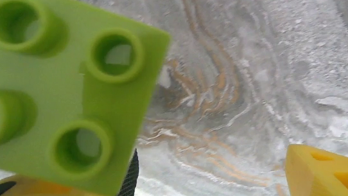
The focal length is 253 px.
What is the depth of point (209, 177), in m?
0.15
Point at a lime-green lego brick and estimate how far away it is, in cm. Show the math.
Location: (69, 83)
Endpoints: (27, 176), (85, 4)
Apparent size = sqrt((85 - 27)**2 + (176 - 4)**2) = 182 px
Physical size ~ 3.4 cm
Distance = focal length * physical size / apparent size = 253 * 3.4 / 182 = 4.7 cm
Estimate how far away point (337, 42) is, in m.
0.18
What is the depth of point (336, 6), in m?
0.18
